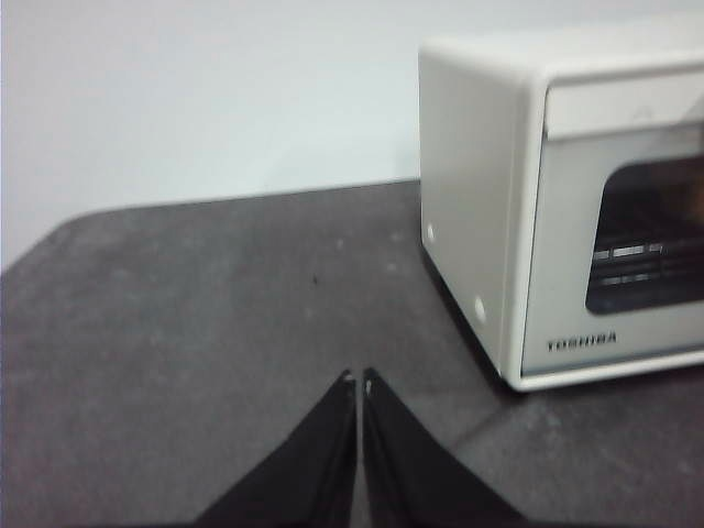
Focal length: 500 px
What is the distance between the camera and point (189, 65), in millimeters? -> Around 635 millimeters.
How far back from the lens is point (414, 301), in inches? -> Around 17.1 inches.
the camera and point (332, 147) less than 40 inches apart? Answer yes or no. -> Yes.
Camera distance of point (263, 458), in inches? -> Around 11.6 inches.
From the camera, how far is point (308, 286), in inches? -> Around 18.6 inches.
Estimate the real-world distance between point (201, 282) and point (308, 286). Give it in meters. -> Around 0.111 meters.
